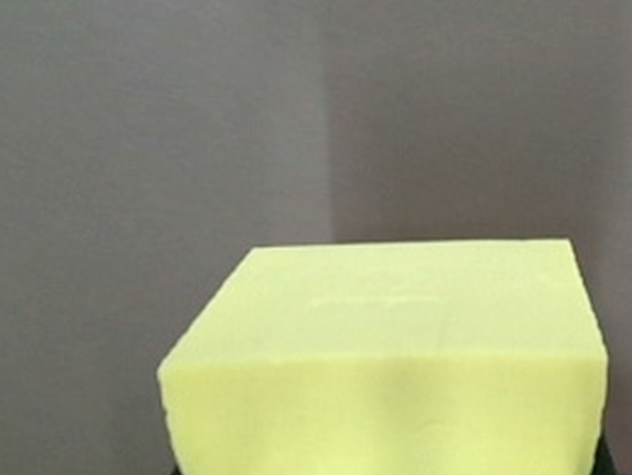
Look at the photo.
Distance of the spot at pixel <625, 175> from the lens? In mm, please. 231 mm.
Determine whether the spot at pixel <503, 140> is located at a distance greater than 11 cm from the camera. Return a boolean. True
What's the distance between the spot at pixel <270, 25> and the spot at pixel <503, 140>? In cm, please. 6.4 cm.
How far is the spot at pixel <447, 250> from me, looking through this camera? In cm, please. 17.9 cm.
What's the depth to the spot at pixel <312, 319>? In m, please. 0.148 m.
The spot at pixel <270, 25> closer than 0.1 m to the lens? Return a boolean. False
